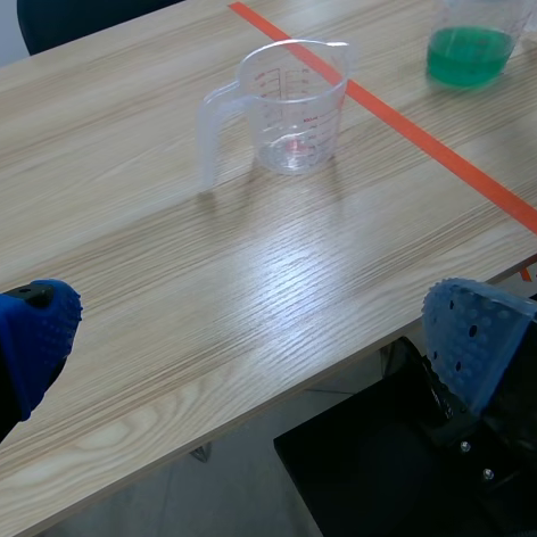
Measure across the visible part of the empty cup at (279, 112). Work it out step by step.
True size ≈ 11.6 cm
Edges: (198, 112), (341, 112)
Size in the image = 341 - 198 = 143 px
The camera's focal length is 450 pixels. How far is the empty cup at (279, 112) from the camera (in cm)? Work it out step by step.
Distance from the camera = focal length · true size / size in the image = 450 · 11.6 / 143 = 36.5 cm
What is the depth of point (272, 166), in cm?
40.8
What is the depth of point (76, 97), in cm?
53.8
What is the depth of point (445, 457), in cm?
48.3
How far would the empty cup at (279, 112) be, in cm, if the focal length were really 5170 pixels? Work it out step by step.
Distance from the camera = focal length · true size / size in the image = 5170 · 11.6 / 143 = 419.4 cm
